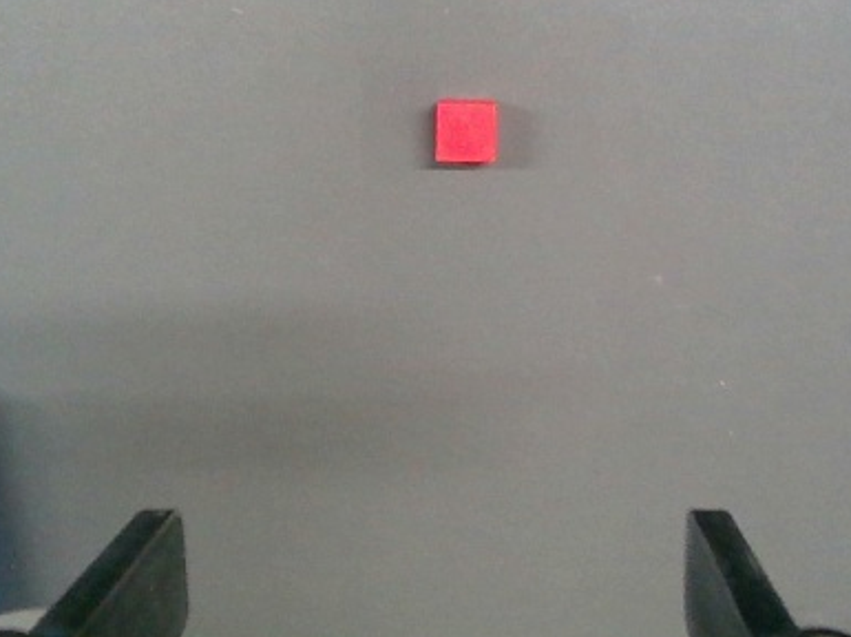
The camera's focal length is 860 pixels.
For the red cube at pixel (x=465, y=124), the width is 4cm.
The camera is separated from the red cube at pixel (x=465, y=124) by 54cm.
